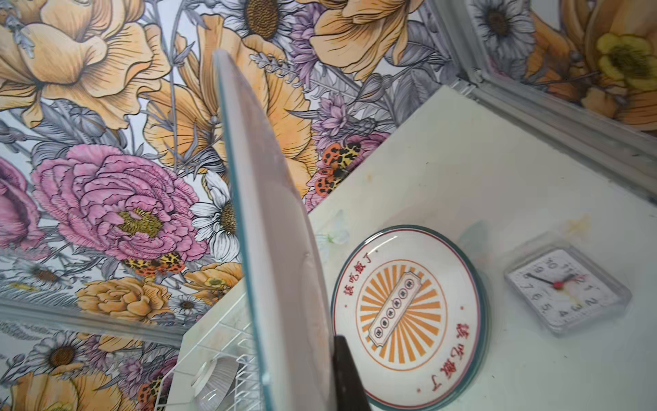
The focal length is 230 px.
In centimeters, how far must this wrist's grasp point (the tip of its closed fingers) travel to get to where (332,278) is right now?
34.2

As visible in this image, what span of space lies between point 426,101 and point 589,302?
378 millimetres

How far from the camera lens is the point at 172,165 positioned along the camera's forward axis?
48.1cm

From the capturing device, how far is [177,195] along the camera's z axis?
0.529 m

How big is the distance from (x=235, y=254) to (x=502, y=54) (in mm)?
717

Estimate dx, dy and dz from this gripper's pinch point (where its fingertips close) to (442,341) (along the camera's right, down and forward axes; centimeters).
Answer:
(12.8, 7.0, 14.6)

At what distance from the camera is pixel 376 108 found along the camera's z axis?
472 millimetres

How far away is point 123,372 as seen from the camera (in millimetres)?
759

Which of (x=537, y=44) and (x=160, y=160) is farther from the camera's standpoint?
(x=160, y=160)

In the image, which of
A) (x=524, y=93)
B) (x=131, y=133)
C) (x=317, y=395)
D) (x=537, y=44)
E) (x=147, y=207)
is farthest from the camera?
(x=147, y=207)

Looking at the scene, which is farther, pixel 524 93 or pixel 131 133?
pixel 131 133

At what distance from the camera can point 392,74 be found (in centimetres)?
43.4

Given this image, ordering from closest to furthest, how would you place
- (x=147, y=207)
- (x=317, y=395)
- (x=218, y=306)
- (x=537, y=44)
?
(x=317, y=395), (x=537, y=44), (x=147, y=207), (x=218, y=306)

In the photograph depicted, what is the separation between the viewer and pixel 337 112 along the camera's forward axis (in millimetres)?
464

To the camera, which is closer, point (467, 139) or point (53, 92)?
point (467, 139)

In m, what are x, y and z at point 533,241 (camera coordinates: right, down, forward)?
(0.223, 0.023, 0.242)

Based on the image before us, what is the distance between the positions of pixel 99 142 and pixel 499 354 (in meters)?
0.681

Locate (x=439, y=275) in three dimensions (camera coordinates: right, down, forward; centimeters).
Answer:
(13.7, 6.3, 26.7)

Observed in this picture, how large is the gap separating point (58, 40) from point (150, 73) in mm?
114

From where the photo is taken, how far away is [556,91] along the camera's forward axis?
31.9 centimetres

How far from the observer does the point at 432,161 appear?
0.377m

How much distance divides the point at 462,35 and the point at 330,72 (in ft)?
0.755

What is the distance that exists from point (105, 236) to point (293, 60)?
0.597 metres

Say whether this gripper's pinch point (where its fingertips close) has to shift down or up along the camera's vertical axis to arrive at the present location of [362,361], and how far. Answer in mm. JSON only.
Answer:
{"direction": "down", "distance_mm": 117}

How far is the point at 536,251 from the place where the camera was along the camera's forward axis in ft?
0.777

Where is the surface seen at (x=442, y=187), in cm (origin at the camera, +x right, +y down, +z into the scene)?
(18.1, -4.2, 34.5)

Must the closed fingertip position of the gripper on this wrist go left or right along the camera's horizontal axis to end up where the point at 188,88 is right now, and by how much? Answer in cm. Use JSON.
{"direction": "left", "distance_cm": 23.0}
